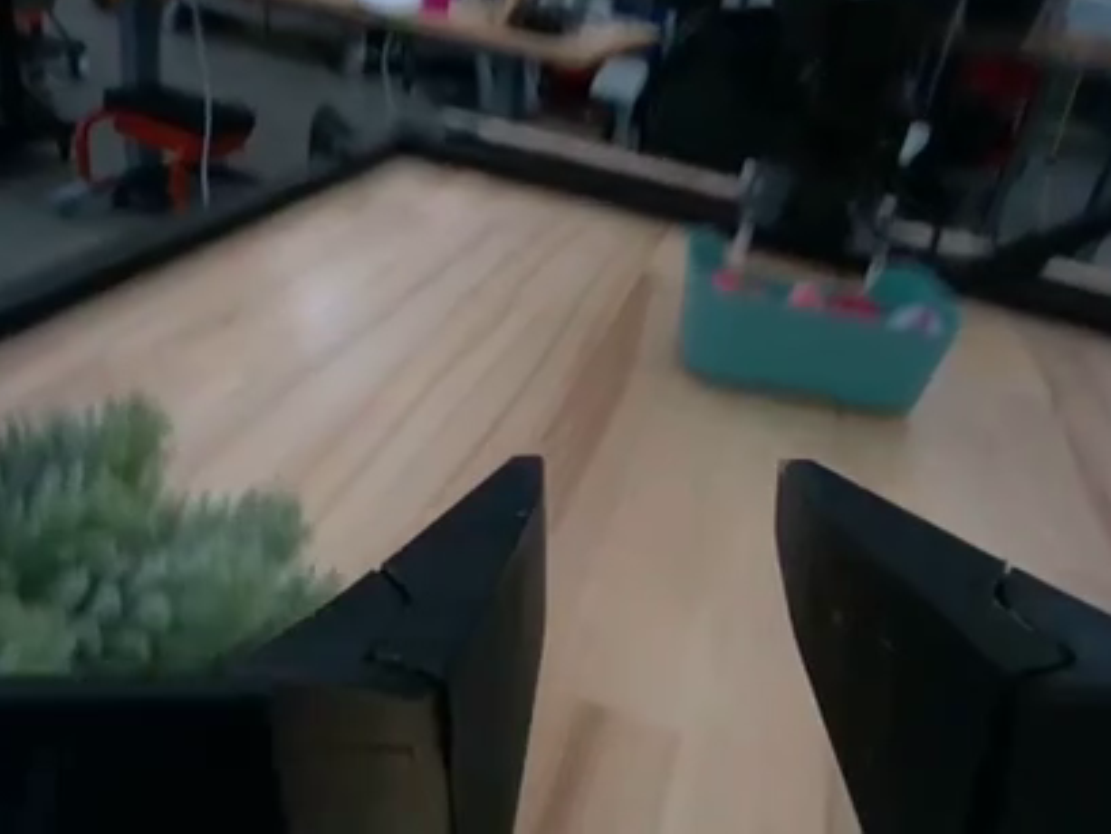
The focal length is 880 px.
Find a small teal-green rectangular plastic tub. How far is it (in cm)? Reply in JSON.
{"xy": [759, 343], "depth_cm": 47.9}
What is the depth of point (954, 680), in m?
0.066
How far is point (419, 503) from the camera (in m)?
0.359
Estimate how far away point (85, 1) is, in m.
3.647
